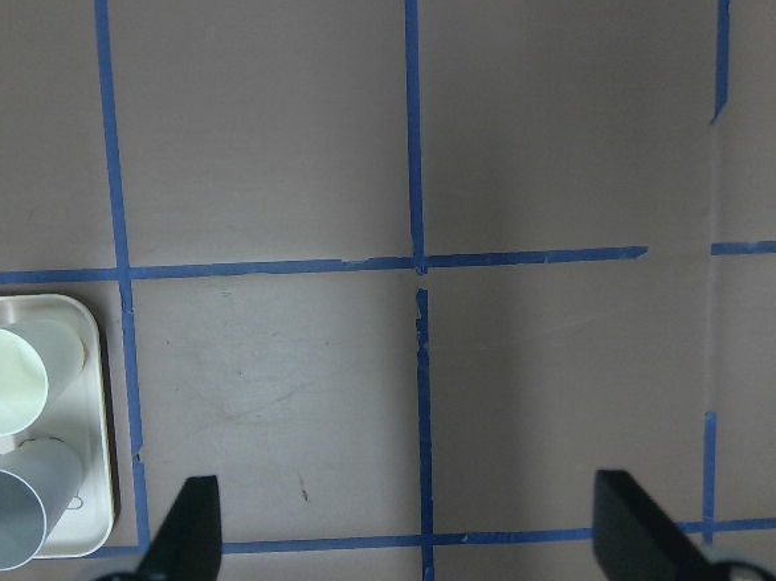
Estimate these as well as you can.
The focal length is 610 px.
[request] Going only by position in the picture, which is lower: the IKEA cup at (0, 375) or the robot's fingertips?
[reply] The robot's fingertips are lower in the picture.
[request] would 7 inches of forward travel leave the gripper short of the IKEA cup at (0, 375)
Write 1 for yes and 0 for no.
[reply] 1
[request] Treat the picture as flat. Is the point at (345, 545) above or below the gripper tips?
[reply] In the picture, the point at (345, 545) is below the gripper tips.
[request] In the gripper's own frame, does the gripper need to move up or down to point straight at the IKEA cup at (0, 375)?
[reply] Go down.
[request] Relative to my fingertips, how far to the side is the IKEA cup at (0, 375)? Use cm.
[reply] 28.9 centimetres left, approximately.
